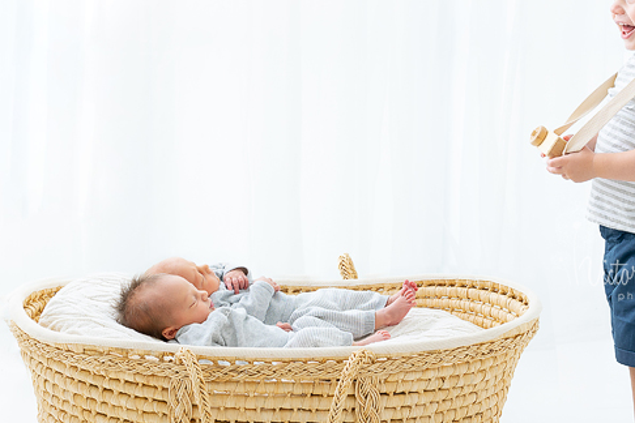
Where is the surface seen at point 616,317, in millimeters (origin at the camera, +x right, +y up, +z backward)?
(453, -162, -1504)

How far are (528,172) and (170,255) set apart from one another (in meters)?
0.80

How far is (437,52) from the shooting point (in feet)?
7.01

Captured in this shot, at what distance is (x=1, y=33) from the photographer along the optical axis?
1.99 metres

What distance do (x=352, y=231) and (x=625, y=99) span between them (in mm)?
846

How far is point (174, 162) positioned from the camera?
6.82 ft

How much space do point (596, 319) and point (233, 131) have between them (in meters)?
0.93

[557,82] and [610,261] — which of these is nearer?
[610,261]

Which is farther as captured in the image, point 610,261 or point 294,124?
point 294,124

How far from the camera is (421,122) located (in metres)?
2.15

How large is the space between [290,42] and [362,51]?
0.15 metres

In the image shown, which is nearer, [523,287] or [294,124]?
[523,287]

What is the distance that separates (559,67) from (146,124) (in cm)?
89

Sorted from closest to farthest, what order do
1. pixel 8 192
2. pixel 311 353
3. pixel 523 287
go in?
pixel 311 353, pixel 523 287, pixel 8 192

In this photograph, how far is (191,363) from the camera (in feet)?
4.24

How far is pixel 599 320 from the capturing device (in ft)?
7.49

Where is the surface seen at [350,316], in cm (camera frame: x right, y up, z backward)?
(5, -17, -160)

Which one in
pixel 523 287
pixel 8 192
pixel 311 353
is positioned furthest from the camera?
pixel 8 192

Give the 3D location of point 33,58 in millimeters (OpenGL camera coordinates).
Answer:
(-552, 300, -2015)

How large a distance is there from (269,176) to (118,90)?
35cm

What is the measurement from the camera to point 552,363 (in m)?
2.01

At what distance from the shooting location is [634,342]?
147 cm

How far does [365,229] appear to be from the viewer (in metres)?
2.15
